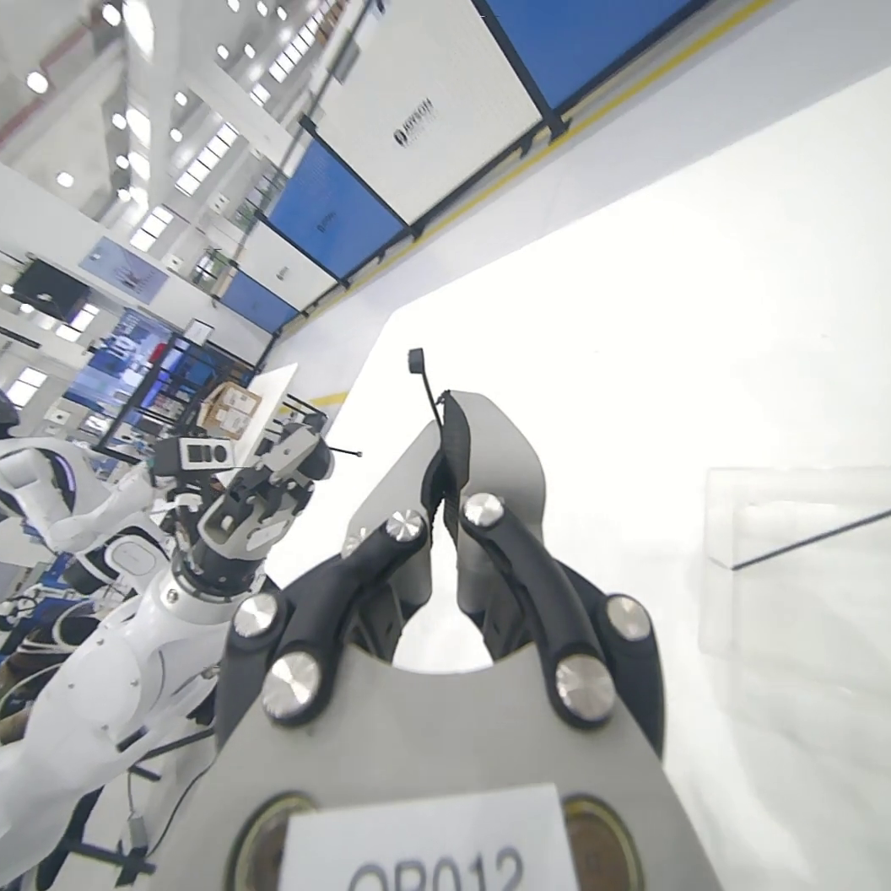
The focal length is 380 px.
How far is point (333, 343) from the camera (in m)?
3.345
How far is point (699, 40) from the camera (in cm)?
152.6
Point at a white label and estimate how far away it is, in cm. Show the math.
Position in the image: (489, 839)
Edge pixels: (287, 837), (566, 837)
Apparent span = 566 - 287 = 279 px
True span ~ 3.2 cm
Distance from the camera = focal length * true span / apparent span = 380 * 3.2 / 279 = 4.4 cm
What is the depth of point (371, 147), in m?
2.518
